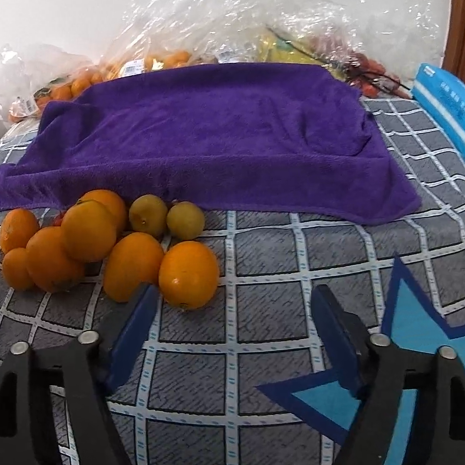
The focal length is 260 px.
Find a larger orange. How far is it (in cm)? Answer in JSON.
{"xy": [190, 268], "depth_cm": 12.5}
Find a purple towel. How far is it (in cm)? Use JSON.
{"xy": [264, 137], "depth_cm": 22.2}
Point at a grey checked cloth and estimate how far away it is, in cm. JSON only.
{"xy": [190, 413], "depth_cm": 9.3}
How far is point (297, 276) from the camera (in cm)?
14.0
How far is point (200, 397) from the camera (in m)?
0.099
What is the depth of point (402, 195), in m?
0.159
